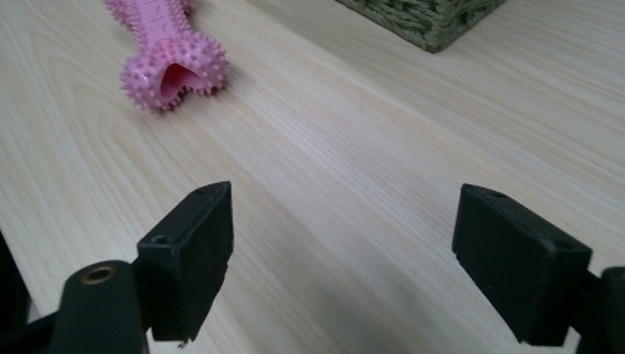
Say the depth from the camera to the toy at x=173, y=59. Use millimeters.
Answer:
171
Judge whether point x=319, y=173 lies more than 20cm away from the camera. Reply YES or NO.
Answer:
NO
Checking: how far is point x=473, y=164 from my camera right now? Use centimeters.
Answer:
15.4
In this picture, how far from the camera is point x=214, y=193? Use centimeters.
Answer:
8.4
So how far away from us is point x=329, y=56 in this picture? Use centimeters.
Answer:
20.1
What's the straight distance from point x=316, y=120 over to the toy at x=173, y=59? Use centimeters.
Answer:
8.3
